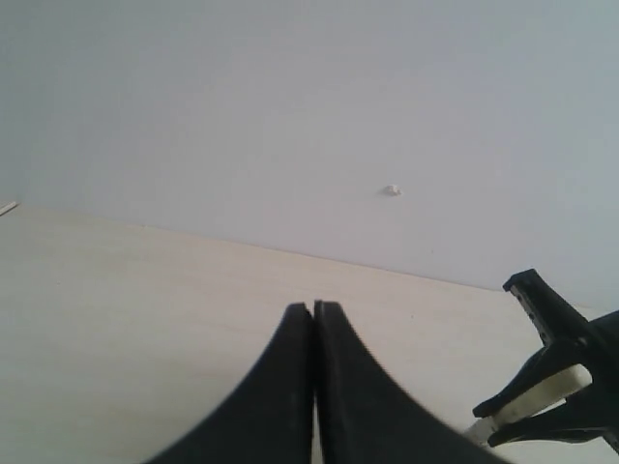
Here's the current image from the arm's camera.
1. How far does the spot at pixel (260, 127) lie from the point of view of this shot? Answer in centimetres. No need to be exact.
62 cm
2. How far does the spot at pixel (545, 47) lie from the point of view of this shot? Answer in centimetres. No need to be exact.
59 cm
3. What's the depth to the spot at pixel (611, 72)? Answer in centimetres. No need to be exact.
60 cm
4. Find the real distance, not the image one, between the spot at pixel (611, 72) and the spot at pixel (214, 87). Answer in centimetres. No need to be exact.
50 cm
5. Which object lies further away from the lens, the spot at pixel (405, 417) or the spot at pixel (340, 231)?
The spot at pixel (340, 231)
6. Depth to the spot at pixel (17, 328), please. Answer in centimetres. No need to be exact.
44 cm
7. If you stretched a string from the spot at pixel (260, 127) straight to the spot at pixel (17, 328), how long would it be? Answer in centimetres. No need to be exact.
35 cm
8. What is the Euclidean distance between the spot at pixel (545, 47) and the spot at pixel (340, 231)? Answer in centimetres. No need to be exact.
35 cm
